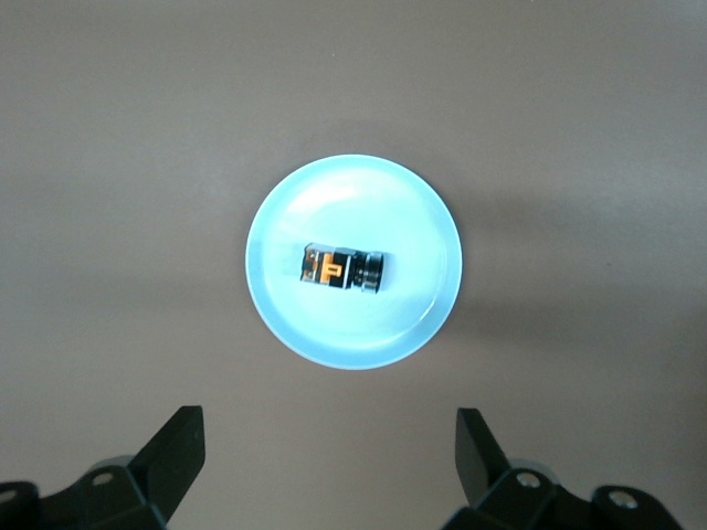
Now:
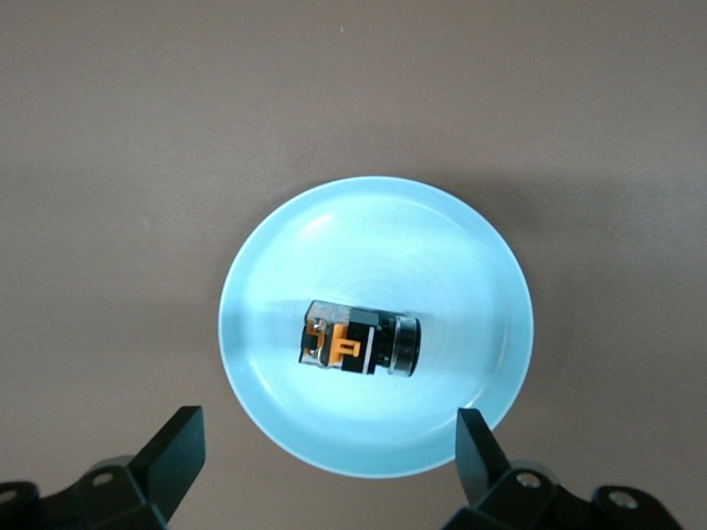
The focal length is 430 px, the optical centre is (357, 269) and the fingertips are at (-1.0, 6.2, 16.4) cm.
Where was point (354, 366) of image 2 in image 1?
[337, 282]
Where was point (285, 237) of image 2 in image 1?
[292, 197]
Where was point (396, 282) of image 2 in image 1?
[369, 229]
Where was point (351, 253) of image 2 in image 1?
[338, 209]
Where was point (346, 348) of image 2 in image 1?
[332, 270]
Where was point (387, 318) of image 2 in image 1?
[361, 253]
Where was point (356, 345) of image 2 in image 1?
[338, 268]
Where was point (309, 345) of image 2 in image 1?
[307, 268]
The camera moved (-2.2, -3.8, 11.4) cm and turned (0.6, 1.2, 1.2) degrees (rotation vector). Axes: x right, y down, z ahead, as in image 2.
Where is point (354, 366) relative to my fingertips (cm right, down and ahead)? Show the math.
Match in image 1: (337, 282)
Lens distortion: small
With the camera's turn undone = (337, 282) rotated by (-0.6, -1.2, -1.2) degrees = (328, 287)
Parallax in y = 287 - 366 = -79 px
Pixels from centre = 287 - 269 = 18 px
Depth = (focal length * move down - pixels from centre * move ahead) / parallax = (430 * (-3.8) - 18 * 11.4) / (-79) = (-1634 - 205.2) / (-79) = -1839.2 / (-79) = 23.3 cm
Right of the camera = (x - centre x) * depth / focal length = (354 - 357) * 23.3 / 430 = -0.2 cm
Down from the camera = (y - centre y) * depth / focal length = (366 - 269) * 23.3 / 430 = 5.3 cm
From the fingertips = (right, down, depth) - fingertips = (-0.2, 5.3, 23.3) - (-1.0, 6.2, 16.4) = (0.8, -0.9, 6.9) cm
Between the fingers? no
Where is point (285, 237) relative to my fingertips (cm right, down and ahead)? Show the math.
Match in image 1: (292, 197)
Lens distortion: small
With the camera's turn undone = (292, 197) rotated by (-0.6, -1.2, -1.2) degrees = (281, 203)
Parallax in y = 203 - 237 = -34 px
Pixels from centre = 203 - 269 = -66 px
Depth = (focal length * move down - pixels from centre * move ahead) / parallax = (430 * (-3.8) - (-66) * 11.4) / (-34) = (-1634 - (-752.4)) / (-34) = -881.6 / (-34) = 25.9 cm
Right of the camera = (x - centre x) * depth / focal length = (285 - 357) * 25.9 / 430 = -4.3 cm
Down from the camera = (y - centre y) * depth / focal length = (237 - 269) * 25.9 / 430 = -1.9 cm
From the fingertips = (right, down, depth) - fingertips = (-4.3, -1.9, 25.9) - (-1.0, 6.2, 16.4) = (-3.3, -8.1, 9.5) cm
Between the fingers? no
